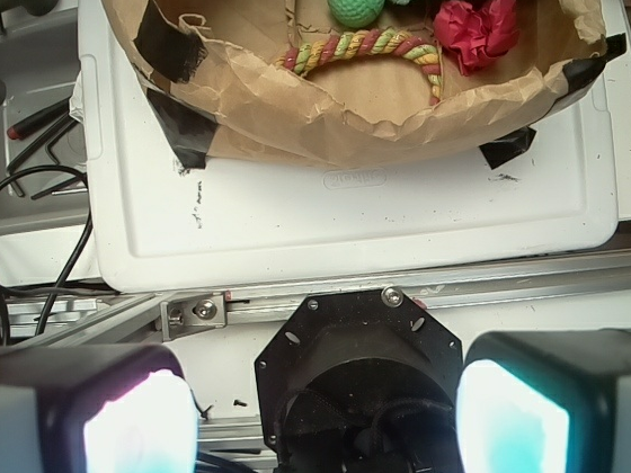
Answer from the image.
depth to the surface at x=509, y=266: 29.4 cm
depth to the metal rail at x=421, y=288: 29.5 cm
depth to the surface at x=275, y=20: 28.2 cm
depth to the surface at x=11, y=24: 32.1 cm
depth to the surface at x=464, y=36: 24.6 cm
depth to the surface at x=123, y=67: 29.1 cm
